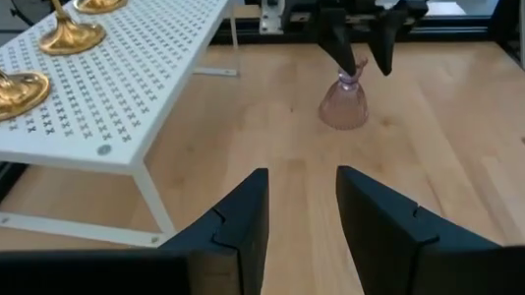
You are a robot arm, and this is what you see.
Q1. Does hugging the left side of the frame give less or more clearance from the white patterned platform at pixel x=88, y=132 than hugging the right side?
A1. Less.

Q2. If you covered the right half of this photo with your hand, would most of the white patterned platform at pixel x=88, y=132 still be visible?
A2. Yes.

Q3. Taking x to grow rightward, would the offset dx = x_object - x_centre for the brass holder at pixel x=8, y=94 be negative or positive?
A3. Negative.

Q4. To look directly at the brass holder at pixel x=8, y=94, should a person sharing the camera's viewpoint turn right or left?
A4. Left.

